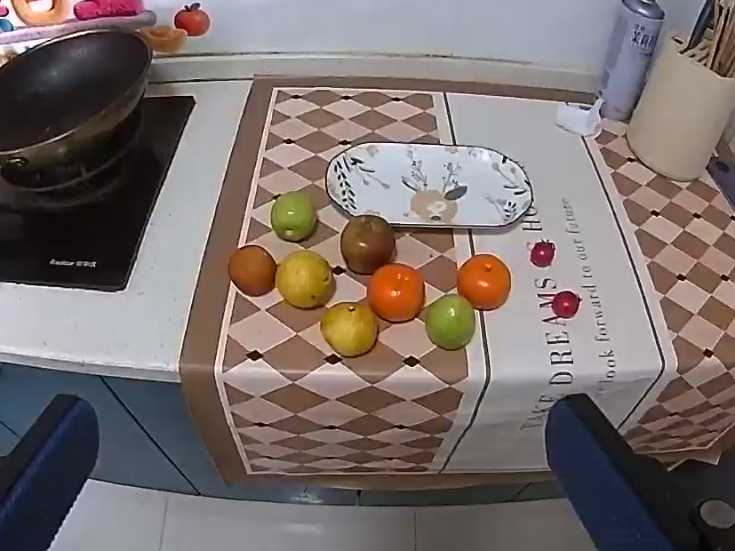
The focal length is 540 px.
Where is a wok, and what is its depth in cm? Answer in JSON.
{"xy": [53, 105], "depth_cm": 78.7}
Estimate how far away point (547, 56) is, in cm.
86.6
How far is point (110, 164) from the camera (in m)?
0.713
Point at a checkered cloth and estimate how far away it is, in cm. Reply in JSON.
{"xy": [342, 416], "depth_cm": 60.2}
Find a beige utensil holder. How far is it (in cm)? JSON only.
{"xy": [684, 118], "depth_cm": 66.7}
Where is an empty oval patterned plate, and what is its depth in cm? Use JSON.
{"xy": [431, 187], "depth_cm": 72.9}
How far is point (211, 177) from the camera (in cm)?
76.5
